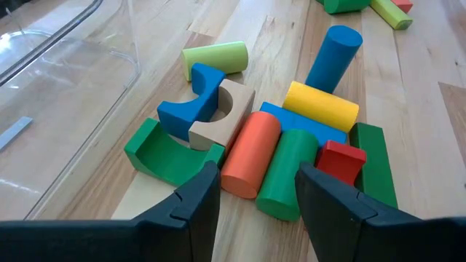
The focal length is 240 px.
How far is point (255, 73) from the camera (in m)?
0.237
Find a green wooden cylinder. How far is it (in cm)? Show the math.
Position in the image: (298, 143)
Edge pixels: (275, 217), (299, 130)
Size in pixels = sqrt((299 - 275)**2 + (217 - 130)**2) = 90 px
Actual size ~ 6.3 cm
Depth = focal length * actual size / size in pixels = 240 * 6.3 / 90 = 16.8 cm
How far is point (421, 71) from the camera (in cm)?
27.0
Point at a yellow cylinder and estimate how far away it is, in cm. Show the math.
Position in the image: (309, 102)
Edge pixels: (287, 93), (355, 120)
Size in pixels = sqrt((355 - 287)**2 + (120 - 93)**2) = 73 px
Actual size ~ 6.1 cm
Depth = focal length * actual size / size in pixels = 240 * 6.1 / 73 = 20.1 cm
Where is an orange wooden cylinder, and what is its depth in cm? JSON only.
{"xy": [250, 156], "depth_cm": 15.5}
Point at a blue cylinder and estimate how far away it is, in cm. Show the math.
Position in the image: (342, 43)
Edge pixels: (319, 52), (348, 65)
Size in pixels = sqrt((348 - 319)**2 + (65 - 52)**2) = 32 px
Actual size ~ 2.7 cm
Depth = focal length * actual size / size in pixels = 240 * 2.7 / 32 = 20.2 cm
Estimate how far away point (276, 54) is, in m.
0.257
